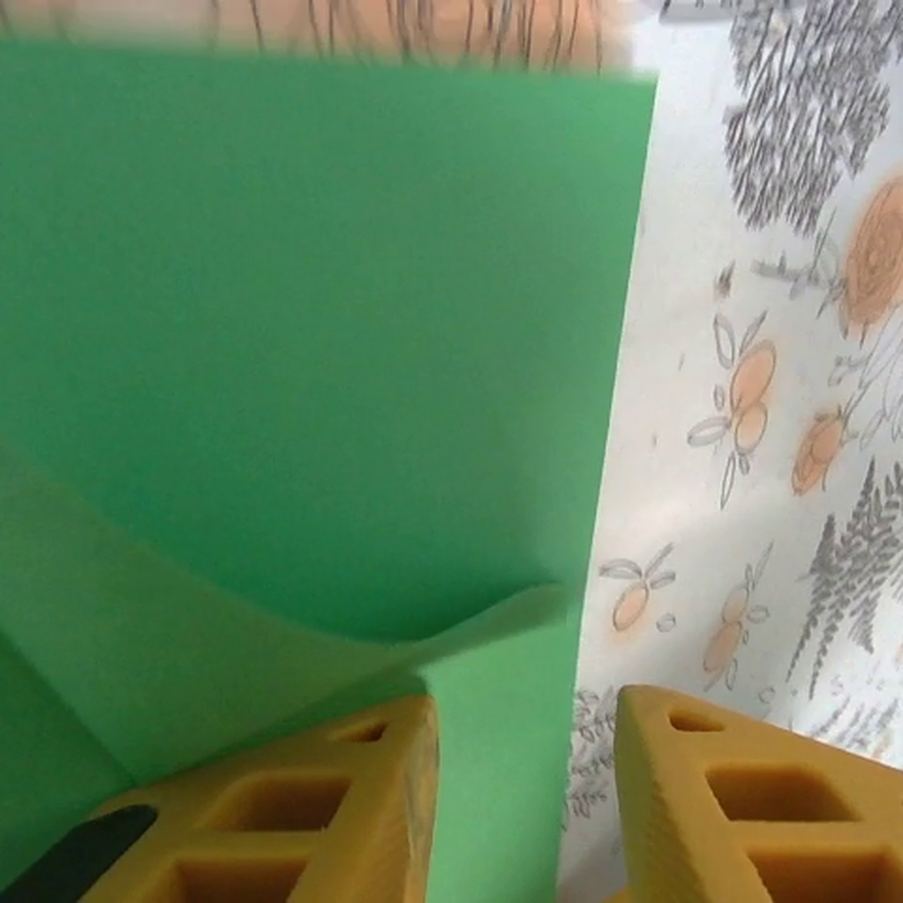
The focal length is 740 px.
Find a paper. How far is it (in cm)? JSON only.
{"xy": [269, 320], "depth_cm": 6.2}
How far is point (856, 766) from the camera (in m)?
0.069
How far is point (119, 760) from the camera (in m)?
0.066
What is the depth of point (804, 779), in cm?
7.0
